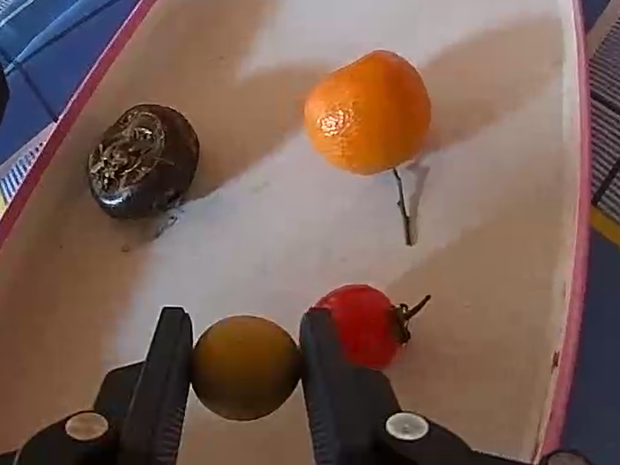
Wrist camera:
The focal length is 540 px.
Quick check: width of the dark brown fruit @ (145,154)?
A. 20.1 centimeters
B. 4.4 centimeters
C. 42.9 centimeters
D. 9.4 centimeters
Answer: B.
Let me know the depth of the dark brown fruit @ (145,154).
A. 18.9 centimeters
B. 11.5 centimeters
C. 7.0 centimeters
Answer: A.
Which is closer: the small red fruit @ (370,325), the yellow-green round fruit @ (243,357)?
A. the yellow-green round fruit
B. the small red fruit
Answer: A.
